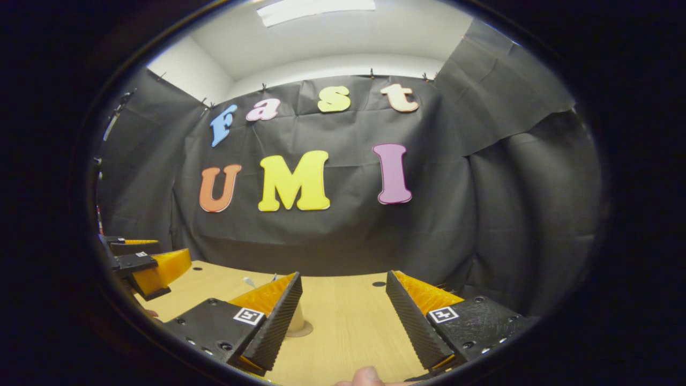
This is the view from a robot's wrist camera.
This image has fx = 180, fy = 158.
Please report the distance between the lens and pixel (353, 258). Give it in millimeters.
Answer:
roughly 687 millimeters
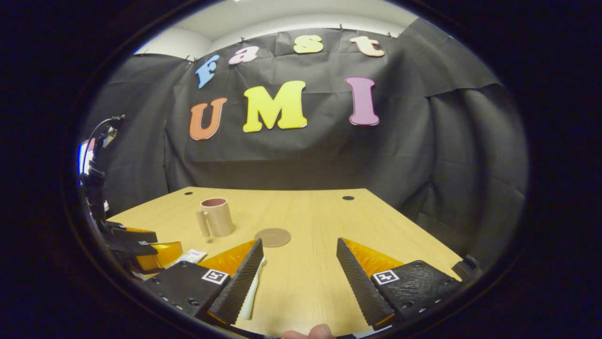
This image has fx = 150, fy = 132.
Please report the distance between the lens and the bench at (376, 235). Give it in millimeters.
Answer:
roughly 314 millimeters
